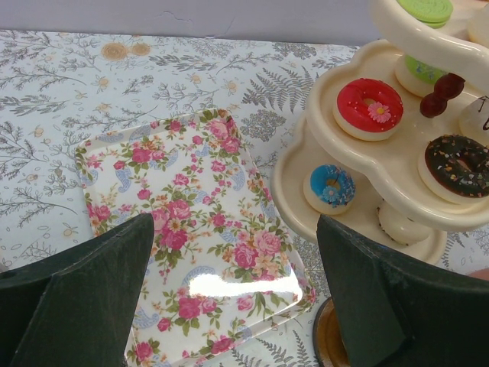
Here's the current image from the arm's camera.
Q: To bring the flowery tray at (226, 278) to the bare brown saucer at (330, 351), should the robot move it toward the left or the right side of the image?
A: right
Q: To get the bare brown saucer at (330, 351) onto the flowery tray at (226, 278), is the required image direction down or up?
A: up
Q: The blue donut at (335, 196) is the target. Which way does the flowery tray at (226, 278) have to move in the image to reach it, right or left?
A: right
Q: I need the image direction: is the blue donut at (335, 196) up or down from the bare brown saucer at (330, 351) in this shot?
A: up
Q: As seen in the picture, which way should the gripper move horizontally to make room between itself and the red donut at (379, 116)?
A: left
